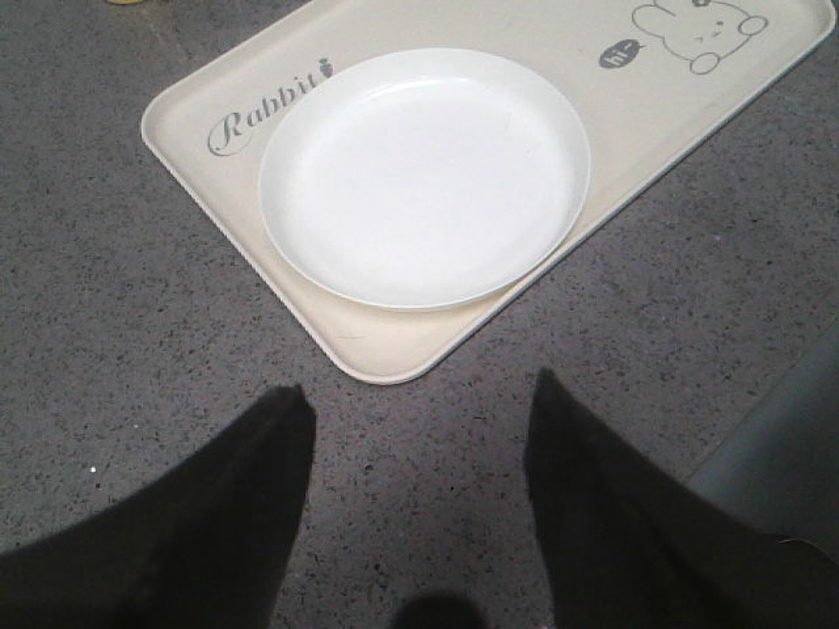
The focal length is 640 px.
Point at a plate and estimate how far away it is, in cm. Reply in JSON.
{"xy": [424, 177], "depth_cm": 37.2}
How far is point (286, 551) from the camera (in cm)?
10.6
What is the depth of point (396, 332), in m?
0.325
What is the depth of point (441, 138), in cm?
38.5
